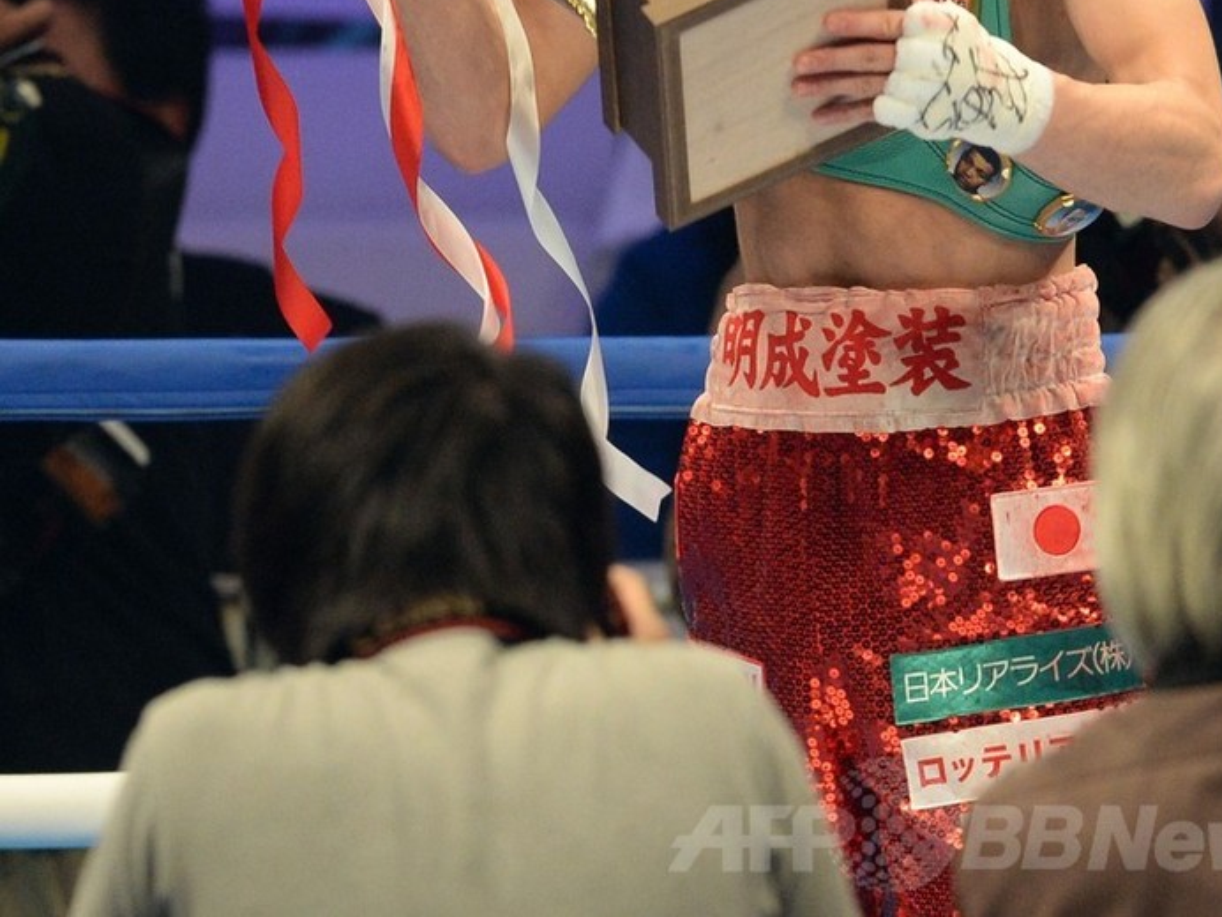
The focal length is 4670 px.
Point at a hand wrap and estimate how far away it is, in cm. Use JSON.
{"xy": [963, 83], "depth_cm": 299.2}
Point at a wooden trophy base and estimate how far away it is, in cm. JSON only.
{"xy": [737, 23], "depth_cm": 291.1}
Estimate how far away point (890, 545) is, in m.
3.216
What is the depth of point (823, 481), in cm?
323.7
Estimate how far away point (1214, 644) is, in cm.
252.9
